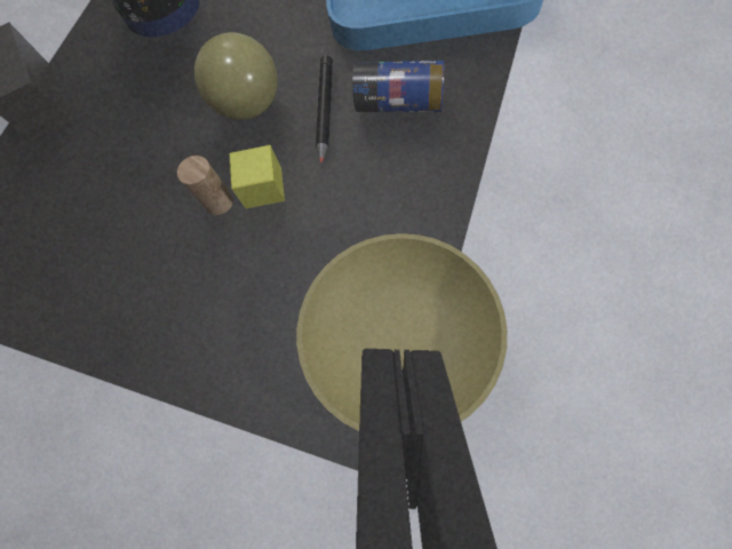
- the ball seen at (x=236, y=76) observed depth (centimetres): 30.6
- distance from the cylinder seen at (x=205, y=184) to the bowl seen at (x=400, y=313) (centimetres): 14.7
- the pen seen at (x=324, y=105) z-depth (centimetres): 33.9
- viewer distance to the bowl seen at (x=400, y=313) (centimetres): 28.4
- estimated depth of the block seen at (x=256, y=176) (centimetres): 30.1
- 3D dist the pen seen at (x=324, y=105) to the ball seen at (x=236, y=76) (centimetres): 6.4
